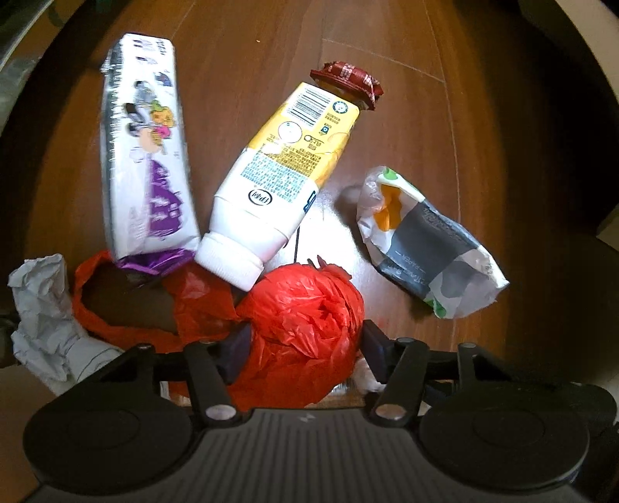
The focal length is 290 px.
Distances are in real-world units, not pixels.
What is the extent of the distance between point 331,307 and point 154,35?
24.8 centimetres

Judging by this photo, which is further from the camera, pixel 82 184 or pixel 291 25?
pixel 291 25

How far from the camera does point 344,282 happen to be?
15.1 centimetres

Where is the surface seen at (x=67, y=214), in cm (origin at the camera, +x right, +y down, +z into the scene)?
(-16.3, -3.0, 14.7)

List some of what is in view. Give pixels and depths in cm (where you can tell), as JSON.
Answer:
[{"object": "dark red wrapper", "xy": [348, 81]}, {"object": "puffy red bag", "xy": [306, 310], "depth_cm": 13.6}, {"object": "dark brown wooden floor", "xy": [271, 50], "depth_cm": 17.9}]

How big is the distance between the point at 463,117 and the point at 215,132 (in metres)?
0.214

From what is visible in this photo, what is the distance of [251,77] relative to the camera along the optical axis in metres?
0.174

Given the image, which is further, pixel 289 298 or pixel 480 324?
pixel 480 324

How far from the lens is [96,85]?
15.2cm

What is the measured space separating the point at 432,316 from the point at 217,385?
167mm

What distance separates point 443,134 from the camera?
20.6 centimetres

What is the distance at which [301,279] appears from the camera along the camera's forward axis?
0.469 ft

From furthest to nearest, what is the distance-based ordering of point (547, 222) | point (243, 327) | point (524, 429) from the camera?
point (547, 222) → point (243, 327) → point (524, 429)

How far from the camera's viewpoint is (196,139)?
164 millimetres

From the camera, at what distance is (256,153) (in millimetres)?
122

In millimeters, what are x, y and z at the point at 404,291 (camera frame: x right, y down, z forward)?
(66, 22, 187)

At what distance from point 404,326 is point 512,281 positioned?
0.414 ft

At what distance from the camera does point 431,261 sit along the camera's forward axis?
0.151 metres
